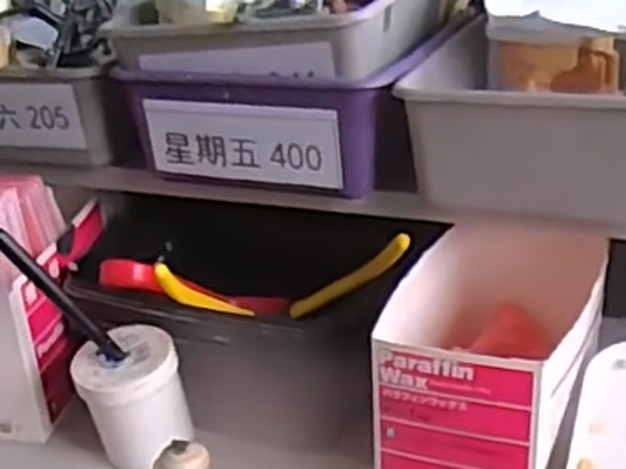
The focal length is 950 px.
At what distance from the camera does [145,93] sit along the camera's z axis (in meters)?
0.544

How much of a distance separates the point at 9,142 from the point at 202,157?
14.8cm

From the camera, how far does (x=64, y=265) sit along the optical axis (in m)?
0.584

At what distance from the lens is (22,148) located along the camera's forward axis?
61.3 cm

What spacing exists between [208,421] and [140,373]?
0.210ft

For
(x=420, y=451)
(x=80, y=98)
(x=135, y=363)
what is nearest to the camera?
(x=420, y=451)

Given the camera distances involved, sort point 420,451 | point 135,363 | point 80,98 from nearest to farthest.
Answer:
point 420,451, point 135,363, point 80,98

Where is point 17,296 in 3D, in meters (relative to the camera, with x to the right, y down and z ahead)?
(-0.169, 0.036, 0.533)

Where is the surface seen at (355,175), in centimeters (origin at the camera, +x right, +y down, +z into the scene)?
(2.1, -3.0, 51.0)

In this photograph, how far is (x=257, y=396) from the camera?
545 mm

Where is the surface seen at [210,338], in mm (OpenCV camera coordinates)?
(-58, 59, 530)

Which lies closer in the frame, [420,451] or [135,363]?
[420,451]

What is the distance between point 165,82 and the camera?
53.4 centimetres

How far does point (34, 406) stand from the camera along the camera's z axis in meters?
0.549

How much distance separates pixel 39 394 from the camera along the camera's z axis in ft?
1.814

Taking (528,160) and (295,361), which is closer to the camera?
(528,160)

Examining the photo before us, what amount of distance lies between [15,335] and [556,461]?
30.2 centimetres

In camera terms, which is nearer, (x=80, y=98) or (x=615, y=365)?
(x=615, y=365)

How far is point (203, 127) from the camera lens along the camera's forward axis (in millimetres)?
537

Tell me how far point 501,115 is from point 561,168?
3.8 cm

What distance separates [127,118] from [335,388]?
0.662ft

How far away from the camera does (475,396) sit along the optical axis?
0.432 meters

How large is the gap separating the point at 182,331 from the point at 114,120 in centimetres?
14.0
